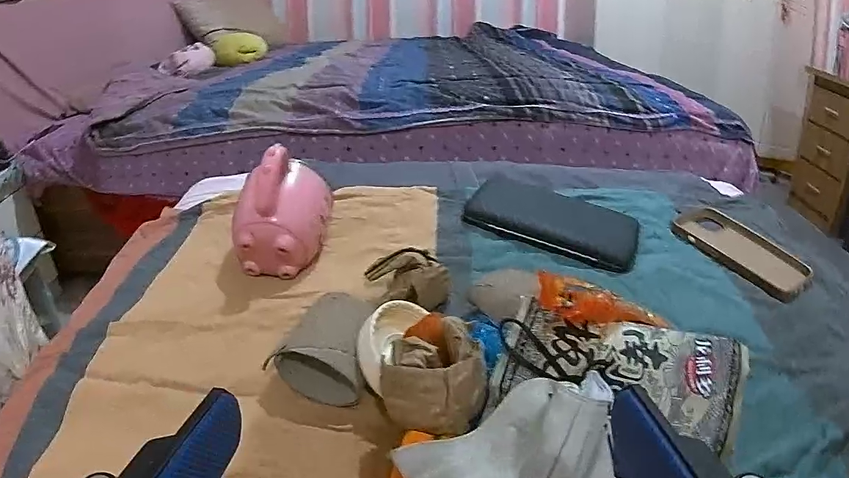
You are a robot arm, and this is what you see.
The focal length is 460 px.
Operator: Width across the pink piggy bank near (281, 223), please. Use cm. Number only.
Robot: 7.2
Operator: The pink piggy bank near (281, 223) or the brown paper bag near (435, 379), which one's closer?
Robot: brown paper bag
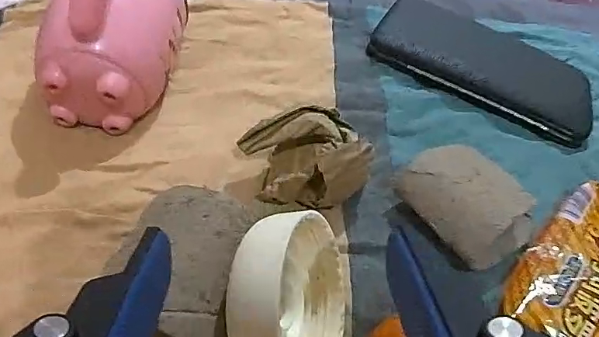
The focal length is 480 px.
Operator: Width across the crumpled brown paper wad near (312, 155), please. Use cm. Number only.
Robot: 4.6
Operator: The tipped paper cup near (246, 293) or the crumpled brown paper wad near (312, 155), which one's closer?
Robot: tipped paper cup
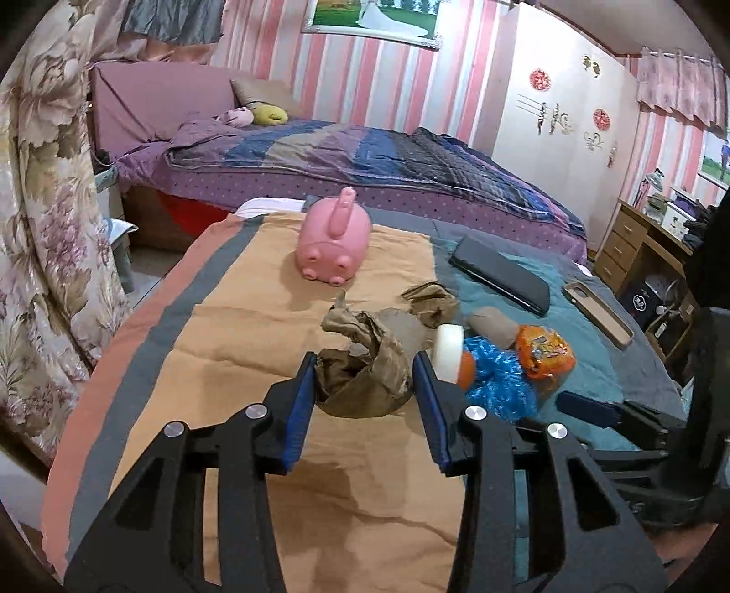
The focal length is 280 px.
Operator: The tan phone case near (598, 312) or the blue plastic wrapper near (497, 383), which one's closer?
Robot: blue plastic wrapper
